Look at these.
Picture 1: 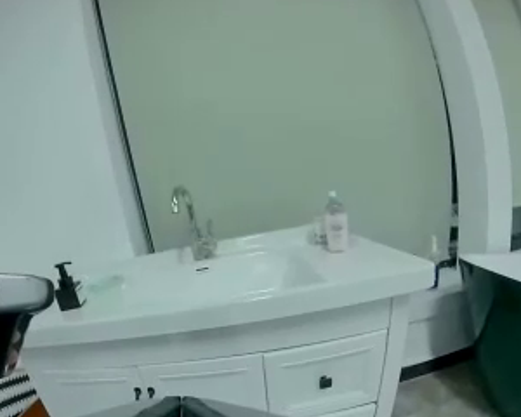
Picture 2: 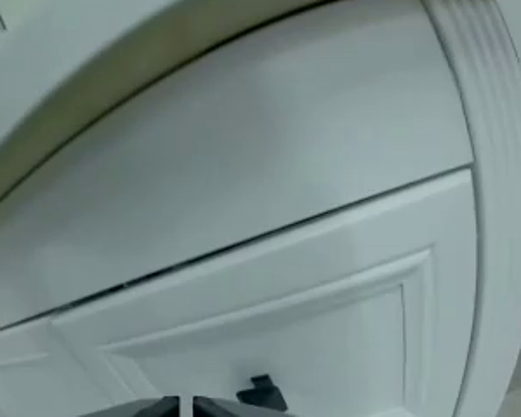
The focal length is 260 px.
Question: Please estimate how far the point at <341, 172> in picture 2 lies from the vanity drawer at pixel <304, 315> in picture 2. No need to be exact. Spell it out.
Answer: Eighty millimetres

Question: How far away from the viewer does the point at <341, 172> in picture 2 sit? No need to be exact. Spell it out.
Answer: One hundred thirty millimetres

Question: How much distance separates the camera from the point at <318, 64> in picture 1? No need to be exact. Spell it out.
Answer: One thousand one hundred eighty-three millimetres

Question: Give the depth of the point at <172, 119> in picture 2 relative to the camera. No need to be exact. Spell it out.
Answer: One hundred twenty-one millimetres

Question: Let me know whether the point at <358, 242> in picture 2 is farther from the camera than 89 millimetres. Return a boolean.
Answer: True

